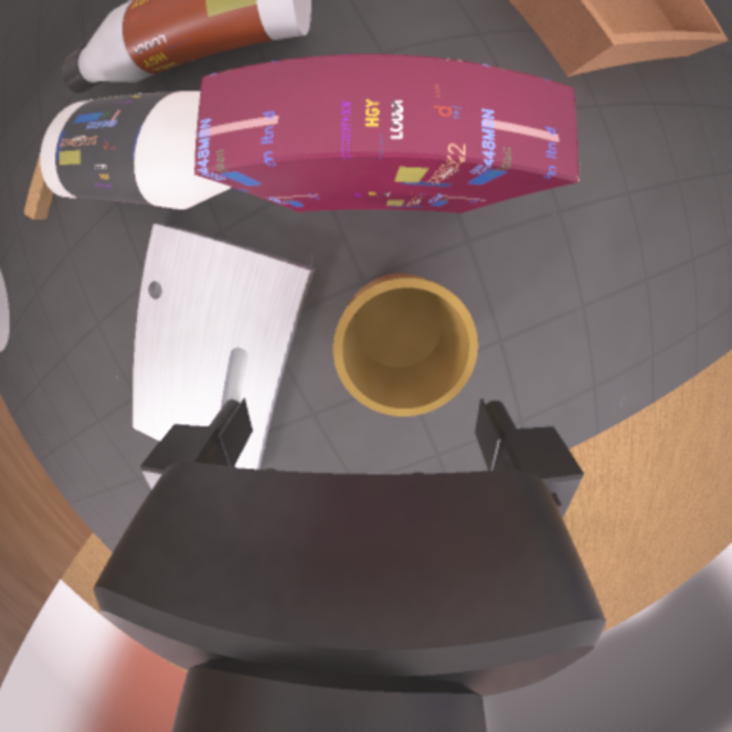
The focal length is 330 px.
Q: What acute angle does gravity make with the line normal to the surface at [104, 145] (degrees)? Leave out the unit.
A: 8
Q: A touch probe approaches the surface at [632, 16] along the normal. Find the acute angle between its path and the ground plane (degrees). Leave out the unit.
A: 90
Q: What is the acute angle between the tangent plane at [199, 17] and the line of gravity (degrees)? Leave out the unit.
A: 43
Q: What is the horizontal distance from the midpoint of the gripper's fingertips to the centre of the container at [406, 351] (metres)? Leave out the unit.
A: 0.031
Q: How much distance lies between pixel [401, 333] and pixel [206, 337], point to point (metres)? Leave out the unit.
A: 0.101
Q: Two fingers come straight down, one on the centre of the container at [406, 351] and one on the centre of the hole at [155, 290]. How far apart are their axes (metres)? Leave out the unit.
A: 0.131
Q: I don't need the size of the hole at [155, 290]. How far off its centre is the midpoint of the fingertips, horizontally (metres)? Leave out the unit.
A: 0.122
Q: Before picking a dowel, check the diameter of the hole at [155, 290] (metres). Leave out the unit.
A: 0.010
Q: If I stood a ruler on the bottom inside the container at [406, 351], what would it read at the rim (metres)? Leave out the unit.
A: 0.041
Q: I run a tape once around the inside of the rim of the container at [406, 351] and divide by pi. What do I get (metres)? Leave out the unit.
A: 0.049
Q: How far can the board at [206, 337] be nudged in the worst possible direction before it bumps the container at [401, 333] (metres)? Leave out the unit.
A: 0.022
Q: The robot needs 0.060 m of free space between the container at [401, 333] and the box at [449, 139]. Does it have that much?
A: No
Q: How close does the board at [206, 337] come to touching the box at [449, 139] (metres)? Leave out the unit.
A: 0.024
